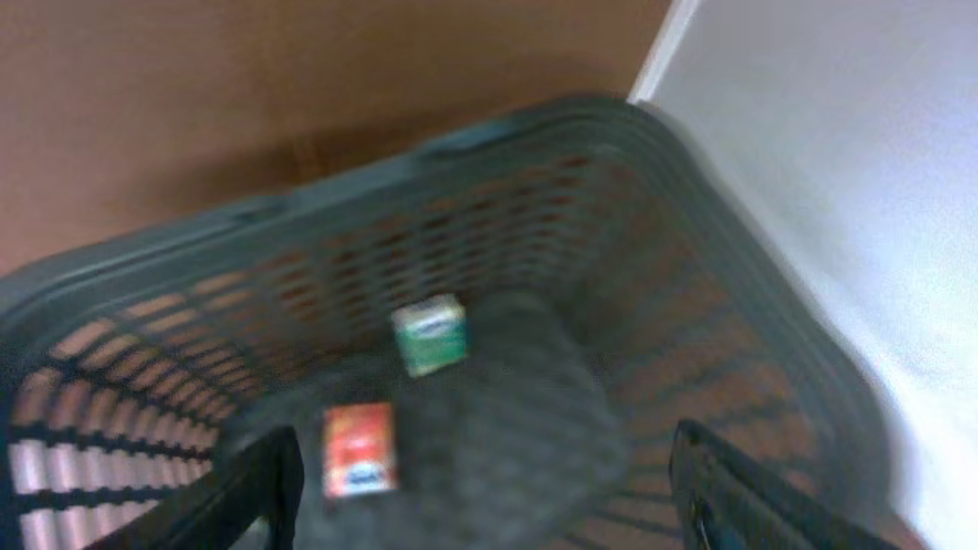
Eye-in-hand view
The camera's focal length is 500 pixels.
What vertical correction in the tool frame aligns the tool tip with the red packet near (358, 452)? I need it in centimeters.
Shift 25 cm down.

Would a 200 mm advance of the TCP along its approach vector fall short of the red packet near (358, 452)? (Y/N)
Y

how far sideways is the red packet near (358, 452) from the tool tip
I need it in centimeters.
Something like 11 cm left.

